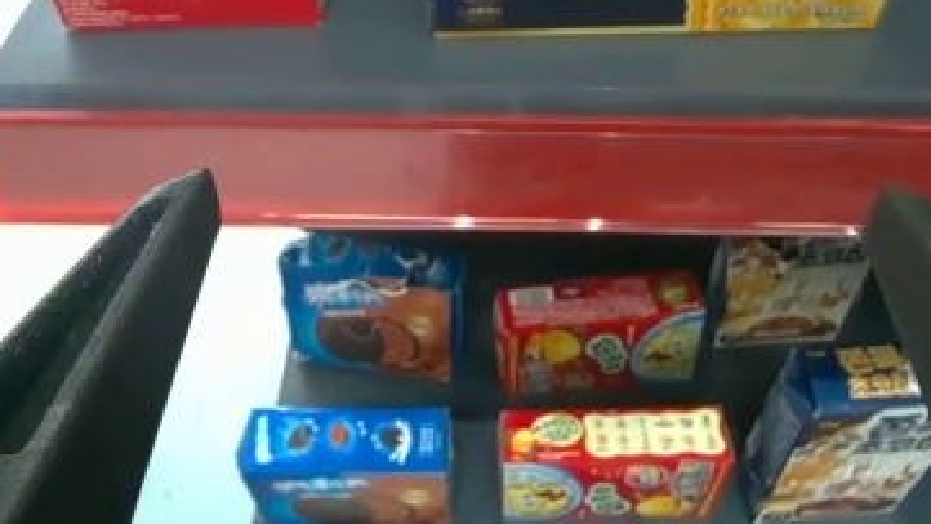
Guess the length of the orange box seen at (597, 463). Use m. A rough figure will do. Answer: 0.15 meters end to end.
